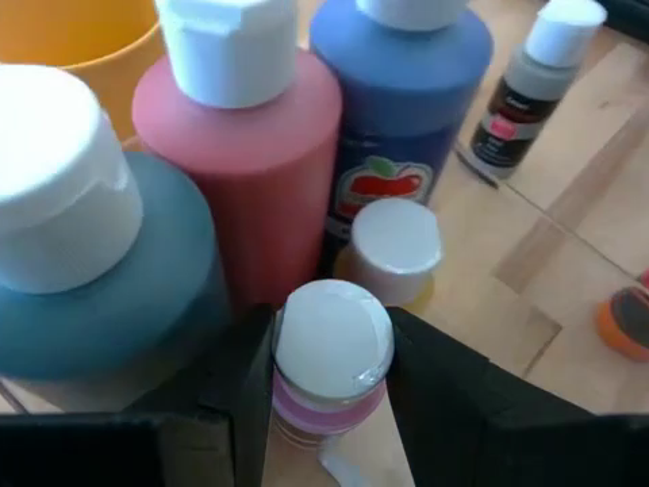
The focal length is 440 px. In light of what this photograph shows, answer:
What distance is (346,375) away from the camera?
0.09 m

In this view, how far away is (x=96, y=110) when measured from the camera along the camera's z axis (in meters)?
0.06

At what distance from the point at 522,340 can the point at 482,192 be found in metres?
0.09

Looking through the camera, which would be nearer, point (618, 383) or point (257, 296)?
point (257, 296)

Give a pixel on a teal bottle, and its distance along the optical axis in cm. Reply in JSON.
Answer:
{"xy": [73, 283], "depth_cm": 6.4}

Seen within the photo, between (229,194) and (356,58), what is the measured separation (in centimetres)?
4.8

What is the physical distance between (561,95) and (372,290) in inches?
6.94

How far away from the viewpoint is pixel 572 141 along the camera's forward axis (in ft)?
1.01

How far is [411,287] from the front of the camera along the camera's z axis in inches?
5.04

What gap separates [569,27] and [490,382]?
0.650ft

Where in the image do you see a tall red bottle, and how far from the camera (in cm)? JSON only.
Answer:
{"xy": [244, 176], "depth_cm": 9.0}

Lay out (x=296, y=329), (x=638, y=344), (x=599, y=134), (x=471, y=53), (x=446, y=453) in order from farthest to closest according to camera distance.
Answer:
(x=599, y=134)
(x=638, y=344)
(x=471, y=53)
(x=296, y=329)
(x=446, y=453)

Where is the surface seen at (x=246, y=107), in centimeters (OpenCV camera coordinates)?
(-1.6, -2.8, 9.0)

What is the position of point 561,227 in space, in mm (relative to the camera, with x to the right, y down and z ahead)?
(137, -9, 266)

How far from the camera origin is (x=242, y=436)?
0.07m

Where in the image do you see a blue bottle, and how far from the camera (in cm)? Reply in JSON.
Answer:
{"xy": [399, 81], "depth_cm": 10.8}

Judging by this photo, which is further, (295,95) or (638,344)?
(638,344)

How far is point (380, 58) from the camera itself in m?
0.11

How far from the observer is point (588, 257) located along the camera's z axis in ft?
0.84

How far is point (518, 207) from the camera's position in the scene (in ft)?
0.89
